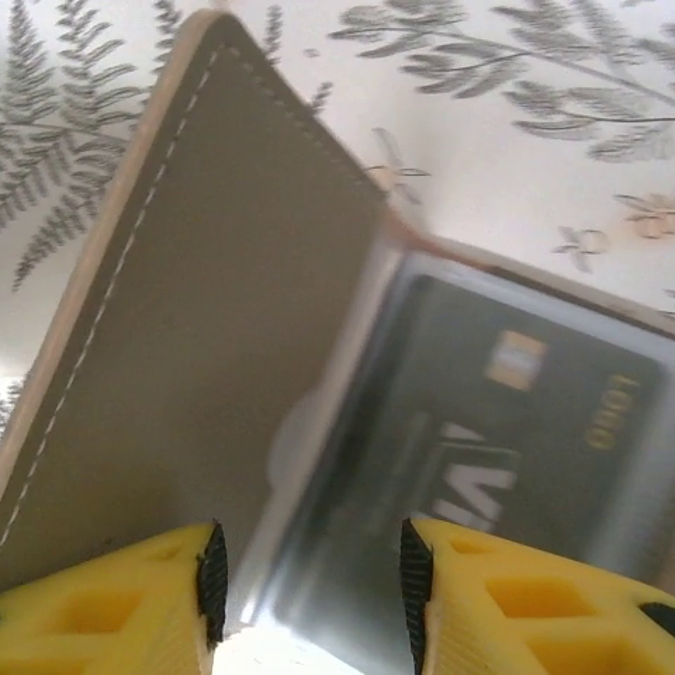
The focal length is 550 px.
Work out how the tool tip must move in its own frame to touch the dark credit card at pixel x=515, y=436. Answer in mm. 43 mm right, then 4 mm up, then 26 mm forward.
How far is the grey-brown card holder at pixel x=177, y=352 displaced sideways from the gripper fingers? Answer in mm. 20 mm left.
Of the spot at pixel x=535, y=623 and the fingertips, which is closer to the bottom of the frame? The spot at pixel x=535, y=623.
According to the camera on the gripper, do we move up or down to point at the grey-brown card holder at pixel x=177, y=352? Up.
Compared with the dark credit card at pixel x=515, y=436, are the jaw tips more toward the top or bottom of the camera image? Bottom.
